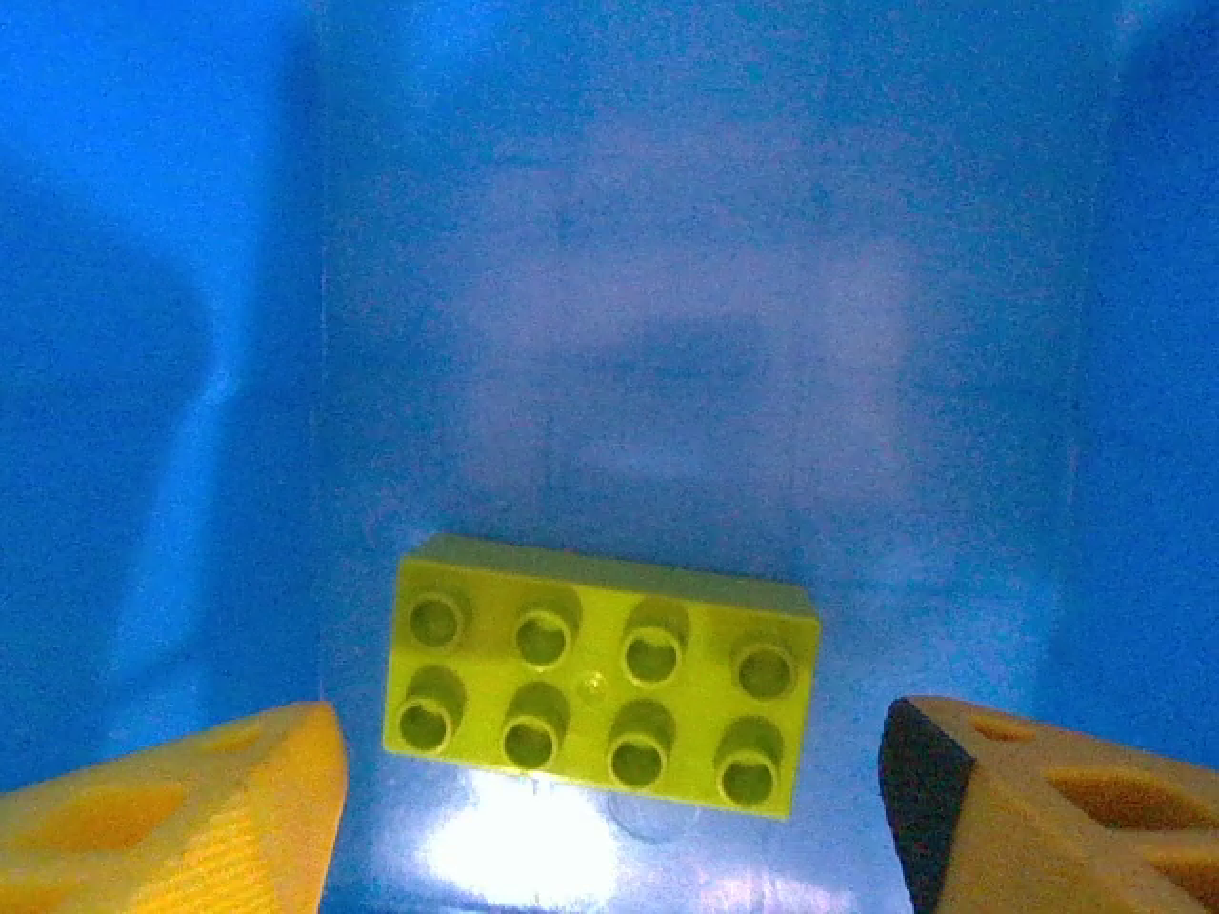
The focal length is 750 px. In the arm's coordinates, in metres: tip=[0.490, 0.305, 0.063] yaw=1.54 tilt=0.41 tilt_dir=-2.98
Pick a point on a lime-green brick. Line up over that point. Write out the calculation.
Lime-green brick: at (606, 671)
Spot straight below the gripper: (623, 678)
Offset right in the picture ≈ -0.002 m
Offset up in the picture ≈ 0.001 m
Picture right, in the arm's axes = (cos(yaw), sin(yaw)) = (cos(1.54), sin(1.54)) = (0.031, 1.000)
Picture up, in the arm's axes = (-sin(yaw), cos(yaw)) = (-1.000, 0.031)
Move = offset right × picture right + offset up × picture up = -0.002 × (0.031, 1.000) + 0.001 × (-1.000, 0.031) = (-0.001, -0.002) m
Target = tip + move = (0.490, 0.305) + (-0.001, -0.002) = (0.489, 0.303) m
Length of the move = √((-0.001)² + (-0.002)²) = 0.002 m
Lined up already (within 0.02 m)? 0.002 < 0.02, so yes
